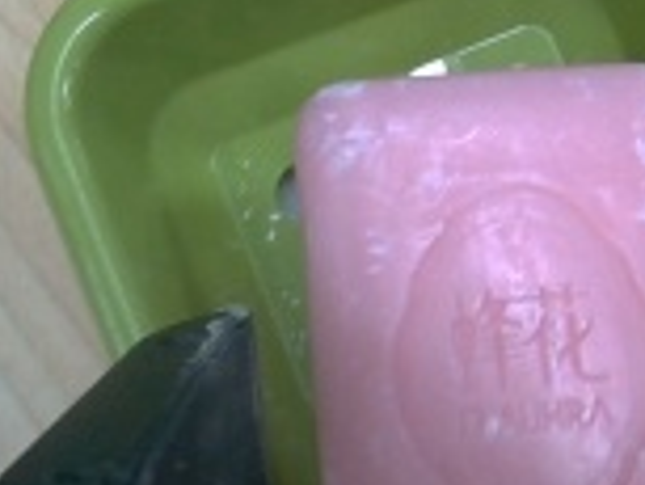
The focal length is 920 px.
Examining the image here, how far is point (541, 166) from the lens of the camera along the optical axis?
0.376ft

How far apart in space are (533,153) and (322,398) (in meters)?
0.041

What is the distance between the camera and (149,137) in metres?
0.143

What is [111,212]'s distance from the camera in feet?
0.424

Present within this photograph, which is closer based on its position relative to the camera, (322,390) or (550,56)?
(322,390)

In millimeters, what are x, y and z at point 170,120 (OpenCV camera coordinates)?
(-21, -17, 144)

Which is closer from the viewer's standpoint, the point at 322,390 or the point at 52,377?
the point at 322,390

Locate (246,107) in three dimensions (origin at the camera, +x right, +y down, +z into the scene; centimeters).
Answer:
(-1.1, -2.0, 14.8)

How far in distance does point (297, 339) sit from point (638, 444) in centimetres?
5.5

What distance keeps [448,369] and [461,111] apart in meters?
0.033

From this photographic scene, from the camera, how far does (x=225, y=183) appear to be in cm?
14.9

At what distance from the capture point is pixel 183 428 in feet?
0.243

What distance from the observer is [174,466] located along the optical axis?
0.237 feet

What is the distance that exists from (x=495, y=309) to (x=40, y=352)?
82 mm

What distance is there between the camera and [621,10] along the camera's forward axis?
13.6 cm

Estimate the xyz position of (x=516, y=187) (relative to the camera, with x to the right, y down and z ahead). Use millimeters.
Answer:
(24, -7, 114)

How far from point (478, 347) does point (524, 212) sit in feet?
0.059

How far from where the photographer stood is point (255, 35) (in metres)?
0.142

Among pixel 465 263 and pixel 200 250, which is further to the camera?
pixel 200 250

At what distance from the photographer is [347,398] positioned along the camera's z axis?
114 mm
